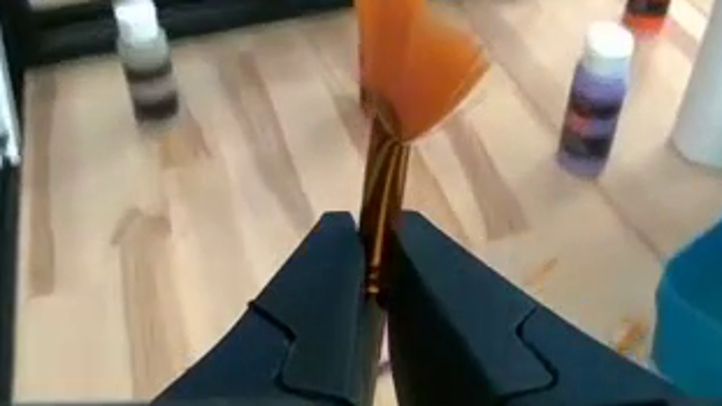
> camera to the spot at (479, 314) distance pls
Roughly is fine. Answer in a sentence.
I'd say 8 centimeters.
> What distance is the spot at (514, 267) from the camera at? Roughly is fine. Answer in a sentence.
It's 46 centimeters away.
> Depth reading at the spot at (504, 117)? Roughly is fine. Tell me briefly.
Looks like 56 centimeters.
> Range to the spot at (553, 170)? Roughly is fine. Answer in a sentence.
Its depth is about 52 centimeters.
> Distance of the spot at (103, 189) from the lens? Roughly is fine. Answer in a sentence.
It's roughly 51 centimeters from the lens.
> Looking at this photo, what's the depth of the spot at (33, 360)? Roughly is fine. Tell me briefly.
Approximately 42 centimeters.
> Quick check: how far is the spot at (514, 267) from the spot at (186, 38)? Roughly is fine. Answer in a sentence.
That's roughly 34 centimeters.
> The spot at (186, 38): less than 45 centimeters from camera?
Nope.
